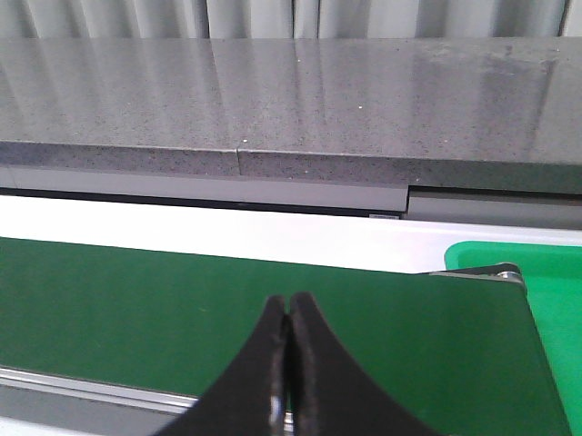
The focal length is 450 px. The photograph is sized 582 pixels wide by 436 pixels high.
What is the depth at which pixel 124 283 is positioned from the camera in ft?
1.34

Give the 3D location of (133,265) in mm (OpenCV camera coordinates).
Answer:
(-148, 56, 430)

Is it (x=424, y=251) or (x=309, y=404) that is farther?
(x=424, y=251)

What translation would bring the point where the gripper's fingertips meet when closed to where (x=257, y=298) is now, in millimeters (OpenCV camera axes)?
(-29, 46, 269)

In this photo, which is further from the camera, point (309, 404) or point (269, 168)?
point (269, 168)

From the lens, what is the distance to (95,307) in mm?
386

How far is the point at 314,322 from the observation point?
0.10 meters

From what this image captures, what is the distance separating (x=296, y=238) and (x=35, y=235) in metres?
0.35

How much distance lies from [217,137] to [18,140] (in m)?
0.28

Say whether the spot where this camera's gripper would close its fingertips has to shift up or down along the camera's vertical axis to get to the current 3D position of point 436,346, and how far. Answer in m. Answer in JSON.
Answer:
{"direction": "down", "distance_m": 0.072}

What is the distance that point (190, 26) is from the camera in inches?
46.08

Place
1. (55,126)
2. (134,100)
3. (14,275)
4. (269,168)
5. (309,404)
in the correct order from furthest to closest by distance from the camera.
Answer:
(134,100) > (55,126) > (269,168) > (14,275) > (309,404)

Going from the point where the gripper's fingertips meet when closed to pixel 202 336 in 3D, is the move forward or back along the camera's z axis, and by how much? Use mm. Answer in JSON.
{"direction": "forward", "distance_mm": 237}

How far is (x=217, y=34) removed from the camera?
117.1cm

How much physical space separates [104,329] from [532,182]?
48.6 cm

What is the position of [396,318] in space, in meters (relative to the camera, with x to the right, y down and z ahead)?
(0.086, 0.089, 0.361)

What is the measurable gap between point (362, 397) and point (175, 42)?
118.8 centimetres

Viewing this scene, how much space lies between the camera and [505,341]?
338 millimetres

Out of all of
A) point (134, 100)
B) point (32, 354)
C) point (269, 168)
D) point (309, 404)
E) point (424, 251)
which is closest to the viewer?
point (309, 404)

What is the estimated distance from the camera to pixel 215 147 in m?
0.59

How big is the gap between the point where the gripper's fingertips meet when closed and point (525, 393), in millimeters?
258

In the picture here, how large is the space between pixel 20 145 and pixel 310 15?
73.5 centimetres

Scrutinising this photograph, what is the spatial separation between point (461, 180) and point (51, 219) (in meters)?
0.55

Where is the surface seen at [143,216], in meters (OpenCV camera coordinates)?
(-0.204, 0.013, 0.632)

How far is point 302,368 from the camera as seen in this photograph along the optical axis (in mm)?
82

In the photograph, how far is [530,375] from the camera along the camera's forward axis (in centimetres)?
31.2
